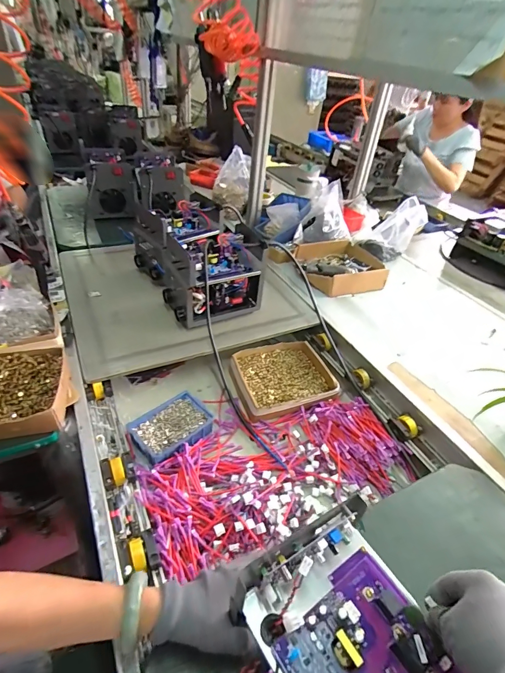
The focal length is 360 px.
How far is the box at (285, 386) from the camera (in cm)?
87.2
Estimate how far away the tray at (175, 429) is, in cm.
73.0
